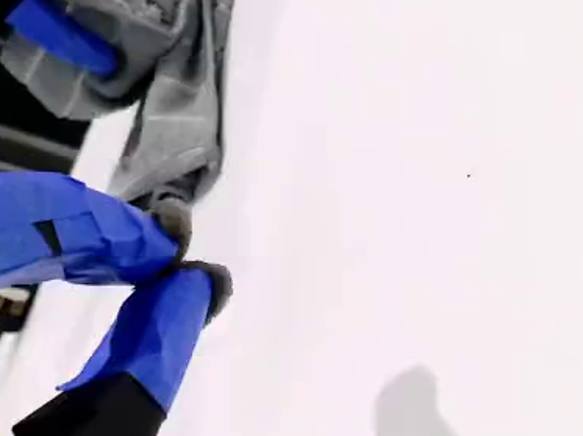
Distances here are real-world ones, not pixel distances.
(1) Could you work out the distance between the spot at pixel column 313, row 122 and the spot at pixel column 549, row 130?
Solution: Around 11.0cm.
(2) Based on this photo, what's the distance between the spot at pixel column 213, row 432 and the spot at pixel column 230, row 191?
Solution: Around 10.0cm.
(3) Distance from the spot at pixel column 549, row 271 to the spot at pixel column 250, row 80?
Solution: Around 20.3cm.
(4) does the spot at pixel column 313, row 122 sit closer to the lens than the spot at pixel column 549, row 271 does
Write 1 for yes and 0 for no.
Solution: 0
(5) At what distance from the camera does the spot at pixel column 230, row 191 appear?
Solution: Around 30.0cm.
